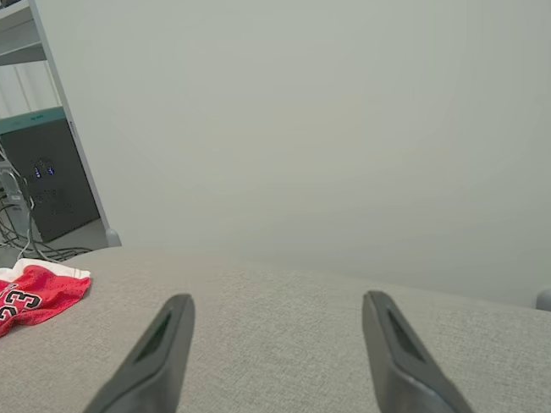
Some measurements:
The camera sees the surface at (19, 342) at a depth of 364 mm.
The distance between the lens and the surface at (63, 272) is 465 mm.
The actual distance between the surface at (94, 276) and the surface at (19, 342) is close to 135 mm.
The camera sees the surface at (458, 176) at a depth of 577 mm.
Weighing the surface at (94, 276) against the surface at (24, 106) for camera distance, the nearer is the surface at (94, 276).
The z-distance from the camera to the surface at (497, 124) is 532 mm.
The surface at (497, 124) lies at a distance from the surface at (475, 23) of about 124 mm.
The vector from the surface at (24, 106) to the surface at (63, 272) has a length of 2329 mm.
